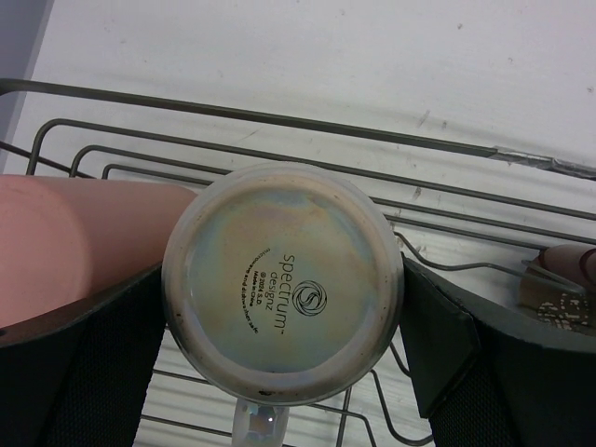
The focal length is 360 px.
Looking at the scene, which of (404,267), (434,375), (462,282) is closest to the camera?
(434,375)

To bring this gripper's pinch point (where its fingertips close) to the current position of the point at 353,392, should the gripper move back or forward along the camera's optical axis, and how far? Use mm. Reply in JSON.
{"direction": "forward", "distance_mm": 110}

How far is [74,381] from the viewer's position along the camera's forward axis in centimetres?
8.4

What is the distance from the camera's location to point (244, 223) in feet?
0.415

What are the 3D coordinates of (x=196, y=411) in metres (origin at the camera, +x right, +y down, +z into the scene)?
(-0.078, 0.133, 0.259)

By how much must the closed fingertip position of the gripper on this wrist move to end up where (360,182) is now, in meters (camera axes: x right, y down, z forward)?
(0.050, -0.056, 0.118)

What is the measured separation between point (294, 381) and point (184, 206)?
12.0 centimetres

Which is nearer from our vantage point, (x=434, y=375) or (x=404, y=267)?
(x=434, y=375)

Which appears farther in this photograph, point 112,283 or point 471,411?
point 112,283

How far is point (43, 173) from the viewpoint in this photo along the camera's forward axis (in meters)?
0.276

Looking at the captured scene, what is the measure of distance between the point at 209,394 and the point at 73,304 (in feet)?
0.620

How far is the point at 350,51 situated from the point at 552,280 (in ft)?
0.679

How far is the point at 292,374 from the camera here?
12.4cm

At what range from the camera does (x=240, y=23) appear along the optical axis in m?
0.278

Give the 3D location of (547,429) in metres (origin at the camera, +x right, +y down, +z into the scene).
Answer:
(0.044, 0.037, 0.065)

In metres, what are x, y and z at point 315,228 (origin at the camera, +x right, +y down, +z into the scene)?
(0.004, 0.001, 0.126)

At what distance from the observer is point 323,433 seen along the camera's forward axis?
10.09 inches

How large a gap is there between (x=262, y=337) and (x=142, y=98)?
116 millimetres

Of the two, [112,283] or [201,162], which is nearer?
[112,283]

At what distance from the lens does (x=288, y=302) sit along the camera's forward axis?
0.419ft

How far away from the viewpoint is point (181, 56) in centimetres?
27.8

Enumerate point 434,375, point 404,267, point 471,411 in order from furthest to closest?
point 404,267, point 434,375, point 471,411

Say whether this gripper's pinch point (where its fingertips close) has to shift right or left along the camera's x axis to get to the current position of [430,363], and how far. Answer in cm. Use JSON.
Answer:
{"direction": "right", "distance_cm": 4.8}

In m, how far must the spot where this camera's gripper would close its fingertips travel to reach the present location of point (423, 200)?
0.157

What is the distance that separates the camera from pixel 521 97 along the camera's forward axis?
267 millimetres

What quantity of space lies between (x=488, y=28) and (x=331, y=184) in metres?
0.239

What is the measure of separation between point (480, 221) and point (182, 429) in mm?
263
